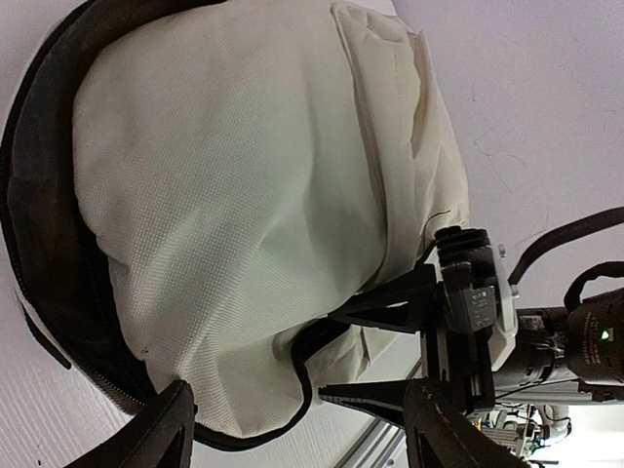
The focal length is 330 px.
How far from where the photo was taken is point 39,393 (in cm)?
13.5

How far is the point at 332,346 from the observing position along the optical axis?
0.819 ft

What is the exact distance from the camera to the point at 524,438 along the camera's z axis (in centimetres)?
206.6

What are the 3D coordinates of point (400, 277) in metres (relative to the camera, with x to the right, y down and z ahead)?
(0.064, 0.033, 0.213)

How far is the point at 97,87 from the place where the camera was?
4.57 inches

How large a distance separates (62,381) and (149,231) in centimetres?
13.1

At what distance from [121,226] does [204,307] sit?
1.73 inches

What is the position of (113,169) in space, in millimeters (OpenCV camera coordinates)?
(-75, -23, 114)

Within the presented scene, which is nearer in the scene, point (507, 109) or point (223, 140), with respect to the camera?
point (223, 140)

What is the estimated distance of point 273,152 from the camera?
0.470ft

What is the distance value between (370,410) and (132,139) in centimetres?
19.9

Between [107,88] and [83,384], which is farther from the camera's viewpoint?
[83,384]

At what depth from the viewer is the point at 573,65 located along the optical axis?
45.5 centimetres

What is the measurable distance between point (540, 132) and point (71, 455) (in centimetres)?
81.9

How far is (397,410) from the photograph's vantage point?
180 mm

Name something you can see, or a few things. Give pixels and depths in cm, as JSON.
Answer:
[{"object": "bag", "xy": [244, 175], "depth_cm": 13.3}]

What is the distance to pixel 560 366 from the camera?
161 mm

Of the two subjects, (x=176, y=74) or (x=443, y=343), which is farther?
(x=443, y=343)
